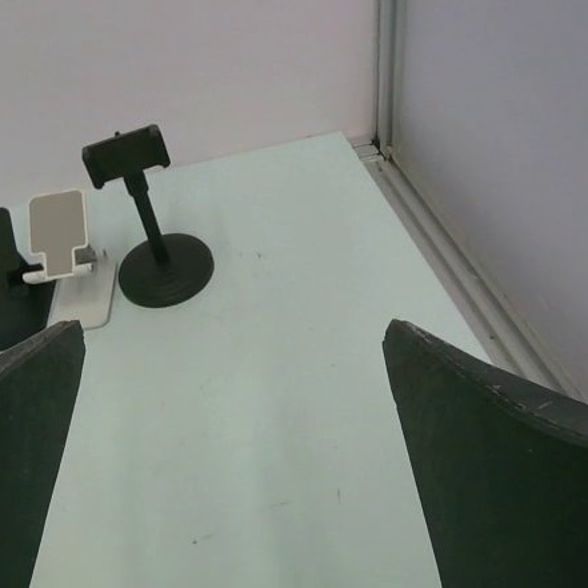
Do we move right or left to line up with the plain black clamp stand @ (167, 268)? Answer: Left, no doubt.
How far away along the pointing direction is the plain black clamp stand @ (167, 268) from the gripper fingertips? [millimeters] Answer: 294mm.
